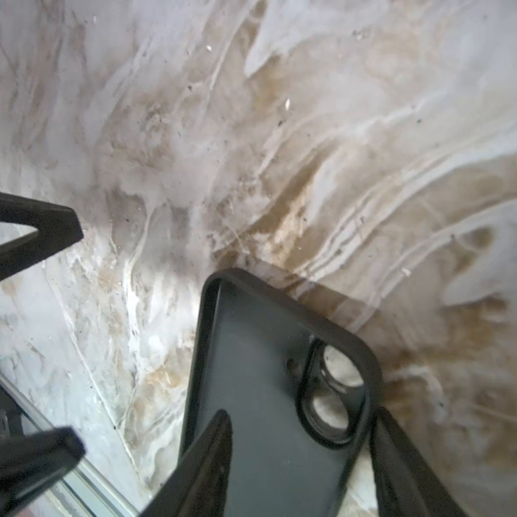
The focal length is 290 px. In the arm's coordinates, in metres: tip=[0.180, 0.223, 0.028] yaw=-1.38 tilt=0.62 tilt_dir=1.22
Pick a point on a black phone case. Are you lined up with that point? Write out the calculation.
Black phone case: pixel (263, 339)
Where the gripper would land if lowered vertically: (319, 401)
Error right in the picture ≈ -0.023 m
Error up in the picture ≈ 0.018 m
Picture right, in the arm's axes = (cos(yaw), sin(yaw)) = (cos(-1.38), sin(-1.38)) = (0.190, -0.982)
Picture up, in the arm's axes = (-sin(yaw), cos(yaw)) = (0.982, 0.190)
Move = error right × picture right + error up × picture up = -0.023 × (0.190, -0.982) + 0.018 × (0.982, 0.190) = (0.013, 0.026) m
Target = tip + move = (0.180, 0.223) + (0.013, 0.026) = (0.193, 0.249) m
Distance to move = √(0.013² + 0.026²) = 0.029 m
Lined up (within 0.02 m)? 0.029 ≥ 0.02, so no
